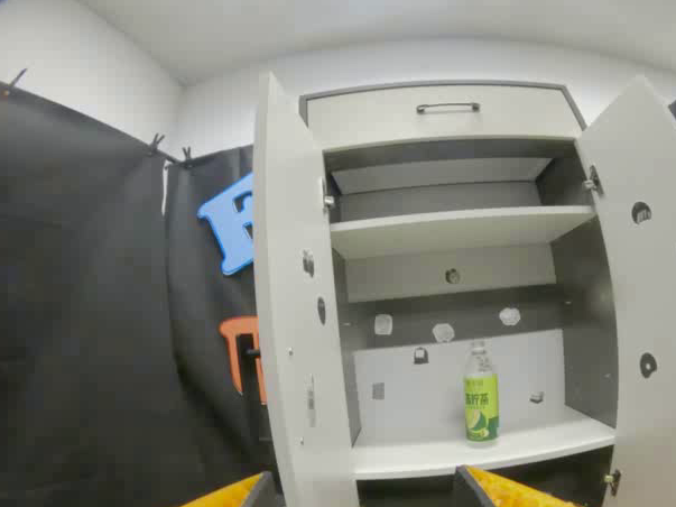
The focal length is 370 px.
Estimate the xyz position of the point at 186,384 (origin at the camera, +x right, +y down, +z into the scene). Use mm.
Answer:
(-467, 425, 945)

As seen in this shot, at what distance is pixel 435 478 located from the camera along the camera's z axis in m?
0.611

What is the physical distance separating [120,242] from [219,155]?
1.572 ft

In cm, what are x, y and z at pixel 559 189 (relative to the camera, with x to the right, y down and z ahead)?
(43.6, -16.7, 61.3)

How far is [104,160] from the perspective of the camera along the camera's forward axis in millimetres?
829

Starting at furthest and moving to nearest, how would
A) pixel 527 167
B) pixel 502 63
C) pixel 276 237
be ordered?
pixel 502 63 → pixel 527 167 → pixel 276 237

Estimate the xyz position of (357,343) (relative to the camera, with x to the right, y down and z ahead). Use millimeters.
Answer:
(40, 219, 745)

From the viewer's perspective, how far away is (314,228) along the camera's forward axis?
0.449 m

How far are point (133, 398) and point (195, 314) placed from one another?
1.115 ft

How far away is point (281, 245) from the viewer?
0.319m

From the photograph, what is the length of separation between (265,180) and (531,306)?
0.658m

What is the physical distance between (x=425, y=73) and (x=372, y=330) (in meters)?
1.458

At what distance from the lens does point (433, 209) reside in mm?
776

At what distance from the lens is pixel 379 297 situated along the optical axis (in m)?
0.761

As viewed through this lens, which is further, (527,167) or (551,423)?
(527,167)

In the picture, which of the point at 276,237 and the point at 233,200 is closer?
the point at 276,237

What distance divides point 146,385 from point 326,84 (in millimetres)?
1574

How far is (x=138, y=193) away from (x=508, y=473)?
128.9 cm

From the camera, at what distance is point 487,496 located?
94 mm

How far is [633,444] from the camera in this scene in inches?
12.55

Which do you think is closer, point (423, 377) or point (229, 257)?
point (423, 377)

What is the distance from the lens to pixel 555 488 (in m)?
0.488

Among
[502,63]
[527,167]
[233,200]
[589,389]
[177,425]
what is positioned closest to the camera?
[589,389]
